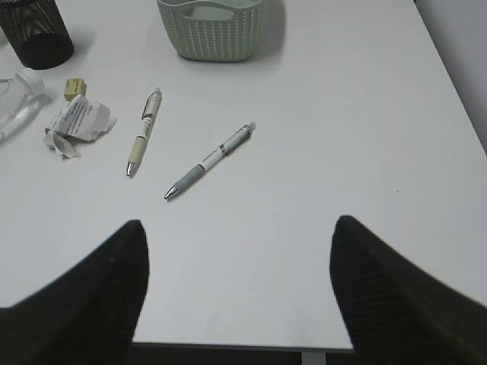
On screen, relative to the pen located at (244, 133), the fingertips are lower.
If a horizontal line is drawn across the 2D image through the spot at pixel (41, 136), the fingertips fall below it.
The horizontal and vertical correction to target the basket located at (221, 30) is 18 mm left and 35 mm up.
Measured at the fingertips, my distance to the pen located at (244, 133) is 325 mm.
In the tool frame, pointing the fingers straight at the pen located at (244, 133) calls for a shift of 10 mm right and 71 mm down.
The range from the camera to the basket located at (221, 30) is 483 mm.
